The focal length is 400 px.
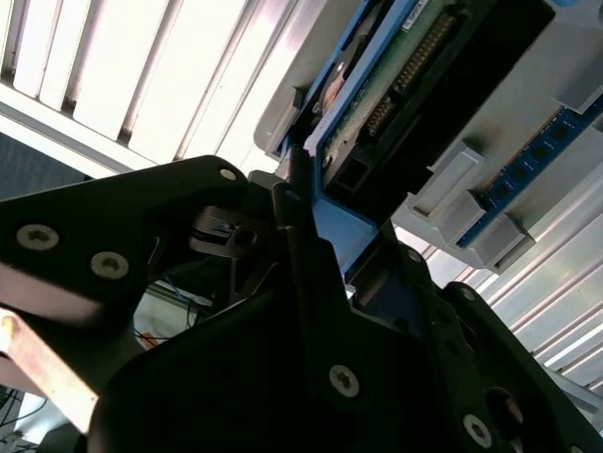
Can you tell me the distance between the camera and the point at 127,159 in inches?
11.04

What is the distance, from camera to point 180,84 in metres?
0.250

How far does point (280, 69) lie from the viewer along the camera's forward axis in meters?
0.242

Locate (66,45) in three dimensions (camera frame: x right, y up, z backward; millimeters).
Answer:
(-146, 112, -239)

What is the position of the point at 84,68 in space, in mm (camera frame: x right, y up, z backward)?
(-139, 101, -248)

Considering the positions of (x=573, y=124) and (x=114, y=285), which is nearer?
(x=114, y=285)

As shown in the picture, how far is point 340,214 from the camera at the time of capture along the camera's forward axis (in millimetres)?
118

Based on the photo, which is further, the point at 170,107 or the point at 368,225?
the point at 170,107

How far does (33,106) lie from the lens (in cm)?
26.1

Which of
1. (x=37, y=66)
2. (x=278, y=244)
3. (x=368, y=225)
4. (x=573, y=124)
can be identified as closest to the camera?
(x=278, y=244)

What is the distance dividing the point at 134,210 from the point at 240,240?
1.31 inches

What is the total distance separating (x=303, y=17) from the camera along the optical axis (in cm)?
22.6

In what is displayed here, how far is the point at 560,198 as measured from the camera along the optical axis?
10.86 inches

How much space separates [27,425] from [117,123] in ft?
6.866

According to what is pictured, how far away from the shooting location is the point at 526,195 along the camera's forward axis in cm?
27.4

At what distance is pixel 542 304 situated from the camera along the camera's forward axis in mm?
335

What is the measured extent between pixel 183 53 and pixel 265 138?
7.2cm

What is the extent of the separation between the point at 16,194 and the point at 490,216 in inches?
57.89

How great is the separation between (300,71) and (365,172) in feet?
0.484

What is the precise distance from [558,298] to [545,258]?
4.8 cm

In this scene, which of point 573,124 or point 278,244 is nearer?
point 278,244

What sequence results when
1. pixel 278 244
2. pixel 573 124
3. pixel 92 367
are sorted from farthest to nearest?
pixel 573 124
pixel 278 244
pixel 92 367

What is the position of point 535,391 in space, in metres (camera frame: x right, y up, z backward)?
(0.054, -0.038, -0.091)
